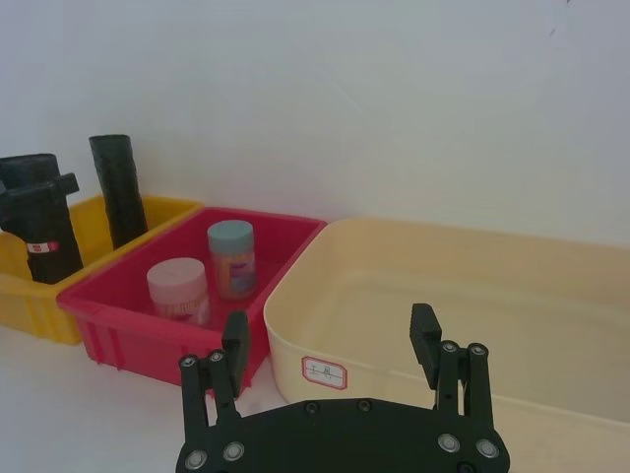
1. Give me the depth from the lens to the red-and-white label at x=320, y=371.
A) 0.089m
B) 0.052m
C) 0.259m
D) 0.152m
C)
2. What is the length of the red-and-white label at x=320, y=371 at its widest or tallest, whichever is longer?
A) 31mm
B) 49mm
A)
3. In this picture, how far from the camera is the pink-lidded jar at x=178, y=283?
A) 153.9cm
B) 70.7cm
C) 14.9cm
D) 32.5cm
D)
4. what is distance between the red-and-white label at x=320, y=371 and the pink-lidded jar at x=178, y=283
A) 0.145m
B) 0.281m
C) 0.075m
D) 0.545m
A)
